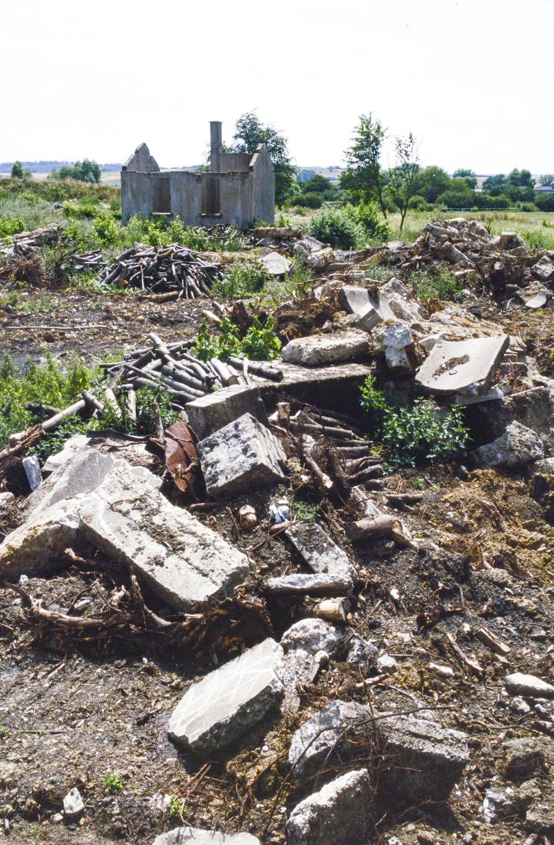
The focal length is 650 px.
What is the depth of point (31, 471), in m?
5.512
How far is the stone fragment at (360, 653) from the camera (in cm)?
361.1
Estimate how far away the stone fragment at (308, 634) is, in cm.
368.6
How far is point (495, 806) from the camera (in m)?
2.900
